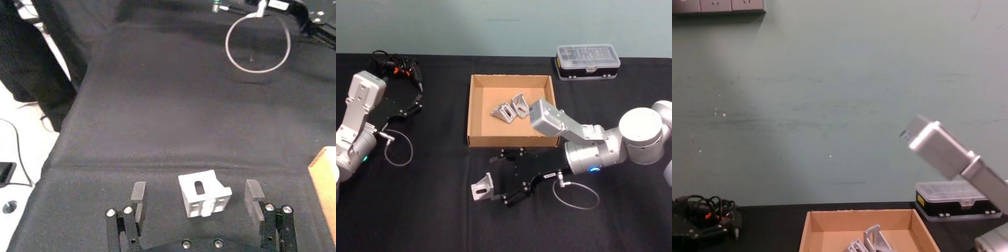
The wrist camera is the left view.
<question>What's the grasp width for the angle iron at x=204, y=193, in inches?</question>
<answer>1.5 in</answer>
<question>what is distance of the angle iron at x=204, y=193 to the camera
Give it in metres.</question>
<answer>0.197 m</answer>
